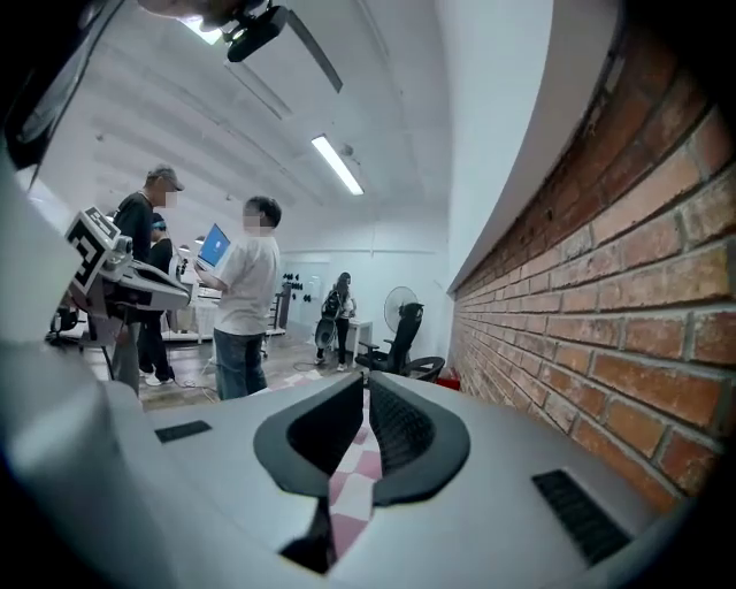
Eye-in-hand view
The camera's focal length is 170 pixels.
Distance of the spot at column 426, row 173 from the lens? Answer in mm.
2299 millimeters.
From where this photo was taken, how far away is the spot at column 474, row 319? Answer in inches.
47.5 inches.
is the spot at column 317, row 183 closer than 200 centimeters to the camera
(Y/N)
N.
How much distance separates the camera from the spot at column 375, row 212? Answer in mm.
3514 millimeters.
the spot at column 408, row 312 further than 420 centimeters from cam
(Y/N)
N.
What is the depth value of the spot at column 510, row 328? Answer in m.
0.570 meters.
